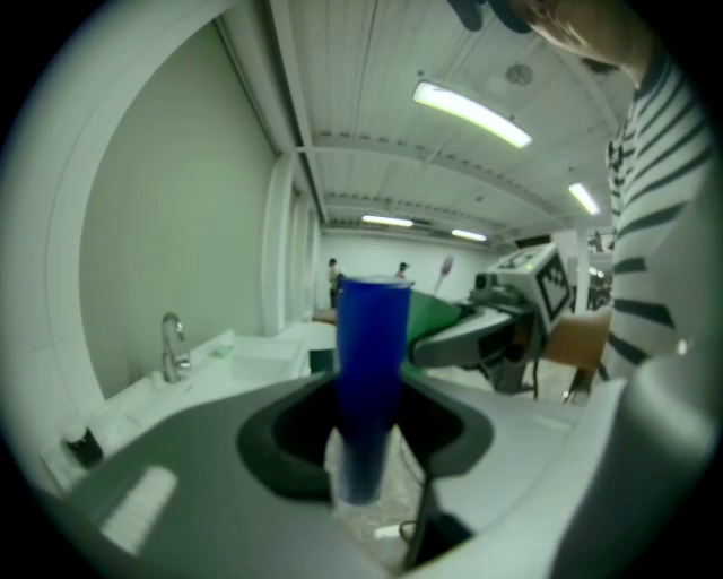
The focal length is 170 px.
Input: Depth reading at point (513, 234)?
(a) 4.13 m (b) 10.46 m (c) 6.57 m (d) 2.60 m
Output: (a) 4.13 m
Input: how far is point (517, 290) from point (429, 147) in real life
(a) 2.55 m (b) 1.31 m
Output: (a) 2.55 m
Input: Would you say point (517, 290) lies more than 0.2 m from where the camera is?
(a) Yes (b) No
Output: (b) No
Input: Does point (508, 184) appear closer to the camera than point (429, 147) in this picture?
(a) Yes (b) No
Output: (b) No
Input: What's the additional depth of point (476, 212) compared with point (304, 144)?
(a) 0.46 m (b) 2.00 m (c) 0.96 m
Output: (b) 2.00 m
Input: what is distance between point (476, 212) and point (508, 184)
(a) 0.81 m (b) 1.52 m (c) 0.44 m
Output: (b) 1.52 m
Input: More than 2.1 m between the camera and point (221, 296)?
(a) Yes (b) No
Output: (b) No
